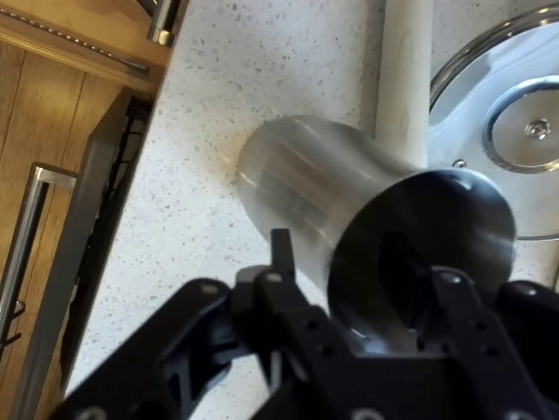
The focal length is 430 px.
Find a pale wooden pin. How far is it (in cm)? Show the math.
Location: (404, 87)
Edge pixels: (379, 81), (430, 83)
Size in the image = sqrt((430 - 379)^2 + (83 - 81)^2) = 51 px
Physical size: about 3.2 cm
Distance = focal length * physical size / size in the image = 430 * 3.2 / 51 = 27.0 cm
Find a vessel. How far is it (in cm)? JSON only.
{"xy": [310, 170], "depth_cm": 19.8}
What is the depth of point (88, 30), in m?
0.50
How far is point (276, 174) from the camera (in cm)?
22.1
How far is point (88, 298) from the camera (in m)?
0.32
